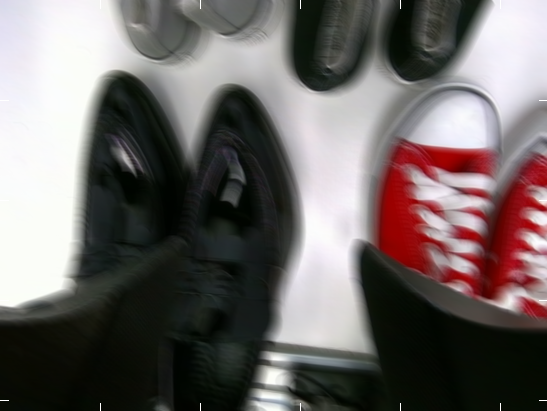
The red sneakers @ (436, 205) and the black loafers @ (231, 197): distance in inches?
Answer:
6.1
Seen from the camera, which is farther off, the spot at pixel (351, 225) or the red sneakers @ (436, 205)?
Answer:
spot at pixel (351, 225)
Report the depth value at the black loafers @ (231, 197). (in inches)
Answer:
10.2
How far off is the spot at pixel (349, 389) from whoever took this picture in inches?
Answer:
13.4
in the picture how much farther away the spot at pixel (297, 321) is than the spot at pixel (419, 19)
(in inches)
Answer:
5.1
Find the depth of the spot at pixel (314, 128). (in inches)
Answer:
11.5
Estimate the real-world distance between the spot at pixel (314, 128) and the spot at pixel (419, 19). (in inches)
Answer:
4.5
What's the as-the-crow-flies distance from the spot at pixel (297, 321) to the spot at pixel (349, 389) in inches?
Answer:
3.6
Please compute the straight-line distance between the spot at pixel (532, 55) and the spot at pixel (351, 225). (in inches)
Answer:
7.7
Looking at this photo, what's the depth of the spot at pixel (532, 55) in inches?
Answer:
10.3
